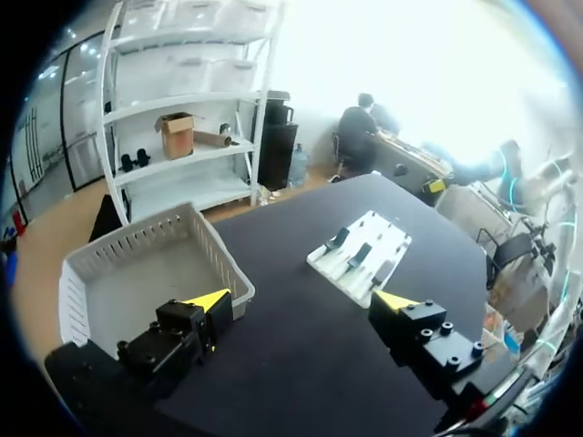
What's the depth to the spot at 365,90 in centimeters? Roughly is fine. Return JSON.
Answer:
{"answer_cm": 234}
nearer the camera? the spot at 364,360 or the spot at 326,60
Return JSON.
Answer:
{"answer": "spot at 364,360"}
Compute the depth of the spot at 290,387 in camera coordinates. Measure in centimeters. Roughly is fine. Return JSON.
Answer:
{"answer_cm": 19}
Which is farther away in this picture, the spot at 257,372 or the spot at 395,323? Return JSON.
Answer:
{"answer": "spot at 257,372"}
is the spot at 311,384 further away than 33 cm from cam
Return JSON.
Answer:
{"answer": false}
